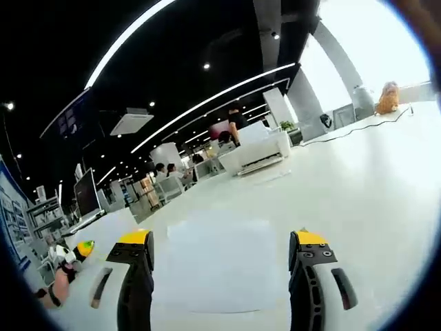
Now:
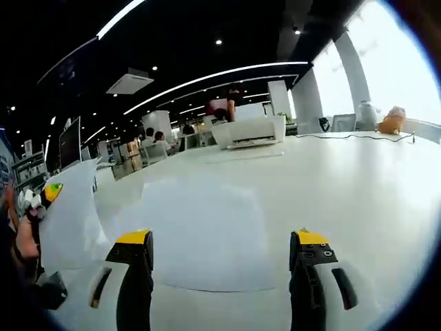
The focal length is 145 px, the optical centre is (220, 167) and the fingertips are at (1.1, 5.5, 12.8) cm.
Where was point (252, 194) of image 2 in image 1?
[266, 224]
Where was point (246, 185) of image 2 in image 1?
[261, 212]
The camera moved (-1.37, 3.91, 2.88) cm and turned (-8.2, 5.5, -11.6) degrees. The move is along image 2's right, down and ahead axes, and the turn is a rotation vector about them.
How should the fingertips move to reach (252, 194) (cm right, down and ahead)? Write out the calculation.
In image 1: (266, 224)
Lens distortion: too large to triangulate
Estimated depth ≈ 24.2 cm
Right of the camera ≈ 5.4 cm
Down from the camera ≈ 4.7 cm
Offset = (right, down, depth) − fingertips = (5.4, 4.7, 24.2) − (1.1, 5.5, 12.8) = (4.3, -0.8, 11.4) cm
Would the fingertips close on that exact spot? no
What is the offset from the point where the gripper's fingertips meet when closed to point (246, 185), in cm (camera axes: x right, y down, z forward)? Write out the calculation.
In image 1: (261, 212)
Lens distortion: too large to triangulate
Estimated depth ≈ 28.9 cm
Right of the camera = (x − centre x) × depth ÷ focal length = (246 − 220) × 28.9 ÷ 145 = 5.2 cm
Down from the camera = (y − centre y) × depth ÷ focal length = (185 − 167) × 28.9 ÷ 145 = 3.6 cm
Offset = (right, down, depth) − fingertips = (5.2, 3.6, 28.9) − (1.1, 5.5, 12.8) = (4.1, -1.9, 16.1) cm
Would the fingertips close on that exact spot? no
